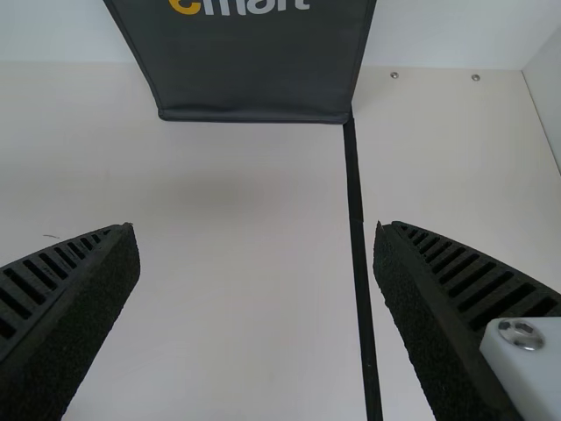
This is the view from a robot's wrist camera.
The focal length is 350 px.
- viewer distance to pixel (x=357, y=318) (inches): 16.5
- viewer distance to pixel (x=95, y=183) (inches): 19.4
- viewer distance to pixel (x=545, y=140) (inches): 21.0
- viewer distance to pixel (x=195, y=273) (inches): 17.3
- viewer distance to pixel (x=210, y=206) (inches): 18.8
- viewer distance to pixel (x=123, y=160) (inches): 20.0
